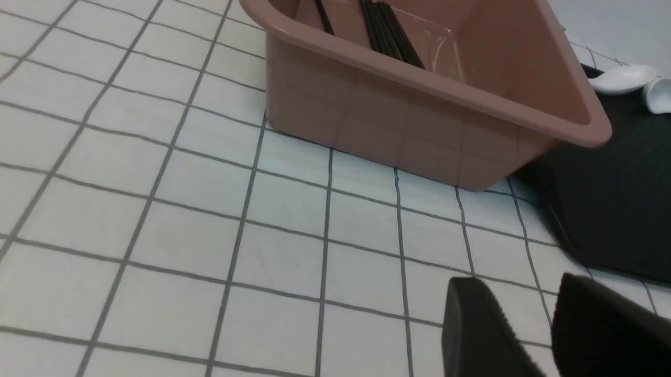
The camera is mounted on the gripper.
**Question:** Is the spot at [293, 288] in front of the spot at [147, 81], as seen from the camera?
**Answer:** yes

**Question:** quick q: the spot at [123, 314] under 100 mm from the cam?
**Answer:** no

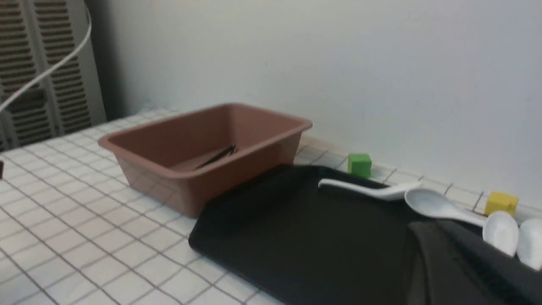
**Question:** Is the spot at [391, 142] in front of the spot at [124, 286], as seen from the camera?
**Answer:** no

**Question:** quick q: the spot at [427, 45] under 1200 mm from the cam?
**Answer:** yes

